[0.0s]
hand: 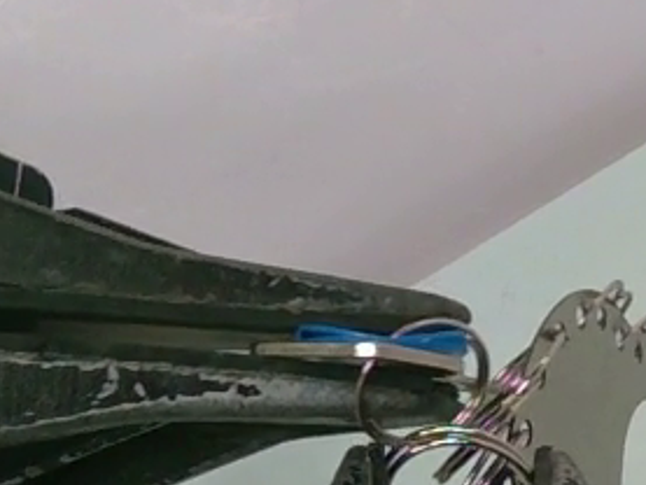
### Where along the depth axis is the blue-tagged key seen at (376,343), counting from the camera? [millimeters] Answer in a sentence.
From where the picture was taken, the blue-tagged key seen at (376,343) is about 129 millimeters away.

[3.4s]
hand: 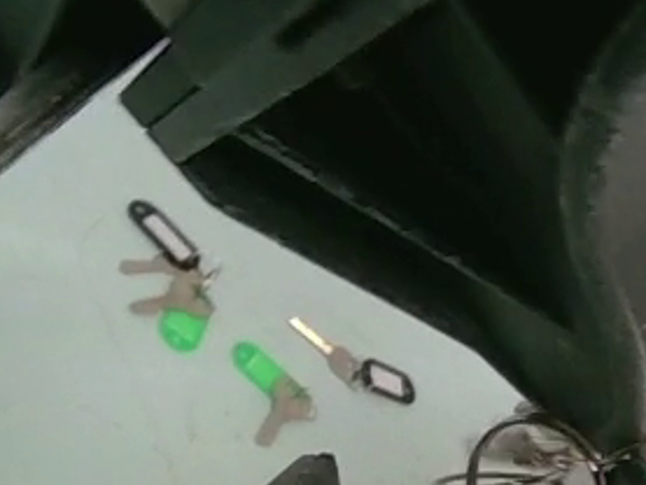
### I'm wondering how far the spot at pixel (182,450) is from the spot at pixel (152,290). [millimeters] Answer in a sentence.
A straight line from the spot at pixel (152,290) to the spot at pixel (182,450) would be 96 millimeters long.

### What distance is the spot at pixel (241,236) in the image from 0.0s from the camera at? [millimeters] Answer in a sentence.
The distance between the lens and the spot at pixel (241,236) in the image from 0.0s is 753 millimeters.

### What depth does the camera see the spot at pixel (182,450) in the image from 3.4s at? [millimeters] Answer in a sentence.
The camera sees the spot at pixel (182,450) in the image from 3.4s at a depth of 478 millimeters.

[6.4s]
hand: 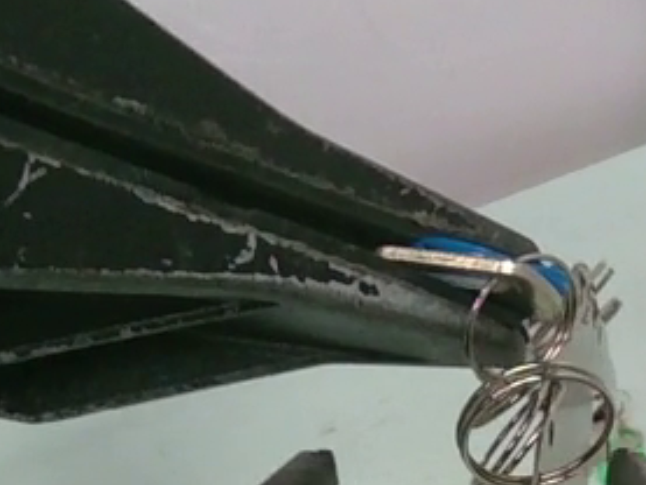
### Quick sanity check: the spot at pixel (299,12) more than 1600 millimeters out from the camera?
no

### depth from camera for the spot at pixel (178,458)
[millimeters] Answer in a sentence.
Along the camera's viewing axis, the spot at pixel (178,458) is 577 millimeters out.

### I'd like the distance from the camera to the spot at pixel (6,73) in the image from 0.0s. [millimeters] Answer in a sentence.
The range from the camera to the spot at pixel (6,73) in the image from 0.0s is 669 millimeters.

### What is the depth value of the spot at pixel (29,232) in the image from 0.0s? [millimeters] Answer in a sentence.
The spot at pixel (29,232) in the image from 0.0s appears at a camera distance of 121 millimeters.

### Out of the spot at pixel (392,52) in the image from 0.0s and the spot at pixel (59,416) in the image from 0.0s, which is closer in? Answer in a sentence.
Depth-wise, of the spot at pixel (392,52) in the image from 0.0s and the spot at pixel (59,416) in the image from 0.0s, the nearer is the spot at pixel (59,416) in the image from 0.0s.

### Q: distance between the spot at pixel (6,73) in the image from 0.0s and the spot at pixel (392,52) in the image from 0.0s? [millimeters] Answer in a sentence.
Going straight from the spot at pixel (6,73) in the image from 0.0s to the spot at pixel (392,52) in the image from 0.0s covers 259 millimeters.

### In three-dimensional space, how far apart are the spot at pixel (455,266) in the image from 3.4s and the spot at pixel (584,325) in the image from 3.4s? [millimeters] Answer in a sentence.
The vector from the spot at pixel (455,266) in the image from 3.4s to the spot at pixel (584,325) in the image from 3.4s has a length of 17 millimeters.

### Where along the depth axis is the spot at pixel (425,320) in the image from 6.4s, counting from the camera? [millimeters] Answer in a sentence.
The distance between the lens and the spot at pixel (425,320) in the image from 6.4s is 125 millimeters.

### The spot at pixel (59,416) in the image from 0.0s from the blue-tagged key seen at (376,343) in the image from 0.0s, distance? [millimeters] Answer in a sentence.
The straight-line distance between the spot at pixel (59,416) in the image from 0.0s and the blue-tagged key seen at (376,343) in the image from 0.0s is 39 millimeters.

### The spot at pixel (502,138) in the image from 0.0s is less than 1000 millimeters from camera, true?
yes

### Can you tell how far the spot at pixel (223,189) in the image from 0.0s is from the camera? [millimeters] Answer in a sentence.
The depth of the spot at pixel (223,189) in the image from 0.0s is 735 millimeters.

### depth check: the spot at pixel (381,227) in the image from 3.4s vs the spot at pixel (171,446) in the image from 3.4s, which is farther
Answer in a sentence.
Between the spot at pixel (381,227) in the image from 3.4s and the spot at pixel (171,446) in the image from 3.4s, the more distant from the lens is the spot at pixel (171,446) in the image from 3.4s.

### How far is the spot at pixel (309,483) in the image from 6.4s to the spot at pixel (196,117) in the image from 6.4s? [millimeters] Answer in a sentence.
The estimated distance from the spot at pixel (196,117) in the image from 6.4s to the spot at pixel (309,483) in the image from 6.4s is 46 millimeters.

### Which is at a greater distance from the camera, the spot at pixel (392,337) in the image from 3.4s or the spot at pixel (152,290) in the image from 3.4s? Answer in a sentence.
Of the spot at pixel (392,337) in the image from 3.4s and the spot at pixel (152,290) in the image from 3.4s, the camera is farther from the spot at pixel (392,337) in the image from 3.4s.

